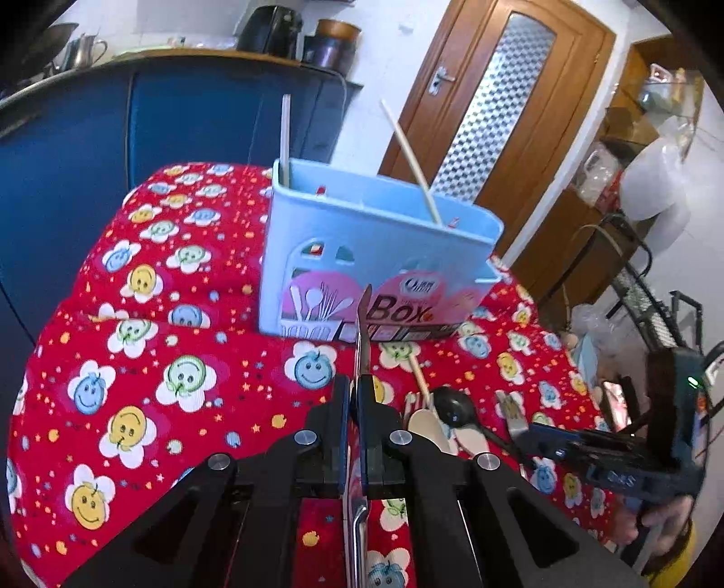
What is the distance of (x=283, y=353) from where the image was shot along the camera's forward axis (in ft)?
0.610

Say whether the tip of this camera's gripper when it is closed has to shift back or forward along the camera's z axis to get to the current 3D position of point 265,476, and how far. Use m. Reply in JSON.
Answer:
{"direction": "back", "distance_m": 0.069}

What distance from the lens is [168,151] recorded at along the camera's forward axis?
19.06 inches

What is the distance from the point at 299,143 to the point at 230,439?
1.232 m

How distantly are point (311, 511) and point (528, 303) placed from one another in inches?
15.36

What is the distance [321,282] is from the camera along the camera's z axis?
0.542ft

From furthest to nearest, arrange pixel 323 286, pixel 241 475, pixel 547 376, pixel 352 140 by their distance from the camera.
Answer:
pixel 352 140, pixel 547 376, pixel 323 286, pixel 241 475

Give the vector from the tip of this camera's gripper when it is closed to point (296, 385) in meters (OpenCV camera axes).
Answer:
(-0.038, 0.014, 0.043)

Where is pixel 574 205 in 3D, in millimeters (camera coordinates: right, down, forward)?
(979, -466, 899)

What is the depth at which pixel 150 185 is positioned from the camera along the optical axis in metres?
0.268

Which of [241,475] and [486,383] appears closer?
[241,475]

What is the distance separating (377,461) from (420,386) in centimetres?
13.4

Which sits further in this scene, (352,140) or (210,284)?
(352,140)

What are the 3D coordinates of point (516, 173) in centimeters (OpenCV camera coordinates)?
(84.7, -71.5, 116.6)

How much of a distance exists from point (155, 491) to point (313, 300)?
152 millimetres

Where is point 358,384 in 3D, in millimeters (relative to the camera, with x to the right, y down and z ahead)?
(1, 31, 113)

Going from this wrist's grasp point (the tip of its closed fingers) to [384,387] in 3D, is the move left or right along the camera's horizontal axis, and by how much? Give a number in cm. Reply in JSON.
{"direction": "right", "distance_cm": 2.0}

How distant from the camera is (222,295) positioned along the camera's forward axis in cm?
22.1

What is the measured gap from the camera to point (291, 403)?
0.164 metres

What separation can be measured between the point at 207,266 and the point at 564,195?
148.2 centimetres

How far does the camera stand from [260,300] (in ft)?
0.609

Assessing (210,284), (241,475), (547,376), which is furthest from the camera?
(547,376)

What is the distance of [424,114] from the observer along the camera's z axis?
1.153 metres

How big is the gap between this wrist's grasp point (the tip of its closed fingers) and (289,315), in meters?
0.074

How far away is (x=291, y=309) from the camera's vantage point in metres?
0.178

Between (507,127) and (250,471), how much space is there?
1595 mm

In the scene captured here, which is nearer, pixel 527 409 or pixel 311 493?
pixel 311 493
